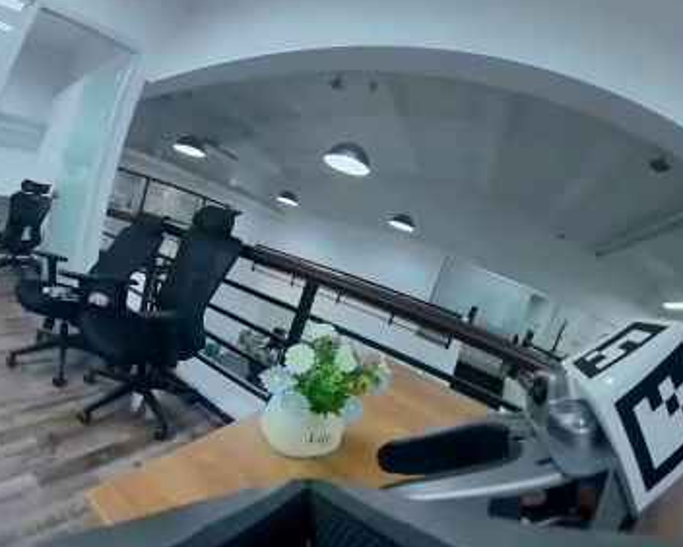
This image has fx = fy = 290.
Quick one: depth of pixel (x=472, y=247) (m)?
The depth is 5.728 m.

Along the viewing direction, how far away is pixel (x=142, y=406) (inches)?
Around 49.2 in.

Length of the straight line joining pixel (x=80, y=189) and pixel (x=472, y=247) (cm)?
Estimated: 607.9 cm.

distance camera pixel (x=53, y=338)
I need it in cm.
Looks like 124.4 cm.

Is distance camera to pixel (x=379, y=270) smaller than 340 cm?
No.

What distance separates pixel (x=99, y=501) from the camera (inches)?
I'd say 6.5 in.

